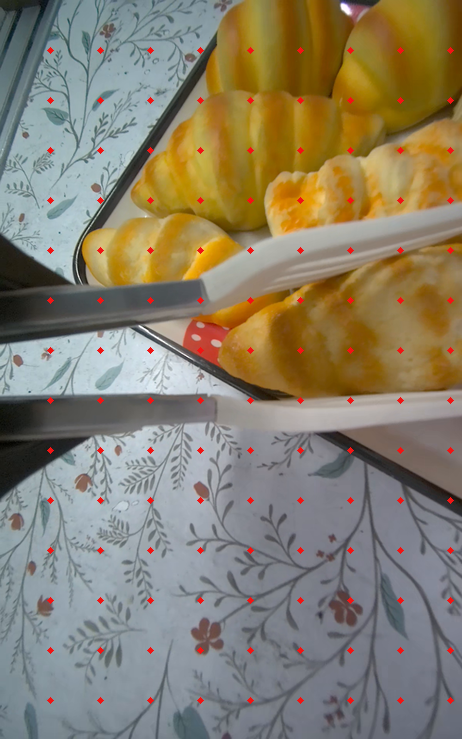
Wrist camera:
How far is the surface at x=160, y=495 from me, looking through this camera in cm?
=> 16.7
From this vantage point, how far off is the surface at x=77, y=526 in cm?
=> 17.4
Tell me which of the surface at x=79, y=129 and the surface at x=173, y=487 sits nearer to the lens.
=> surface at x=173, y=487
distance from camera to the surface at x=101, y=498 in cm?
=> 17.4
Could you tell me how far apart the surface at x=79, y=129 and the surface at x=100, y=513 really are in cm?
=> 31.8
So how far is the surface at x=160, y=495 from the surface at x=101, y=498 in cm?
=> 4.0
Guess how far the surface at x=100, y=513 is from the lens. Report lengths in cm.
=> 17.2
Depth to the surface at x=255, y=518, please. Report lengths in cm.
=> 15.4
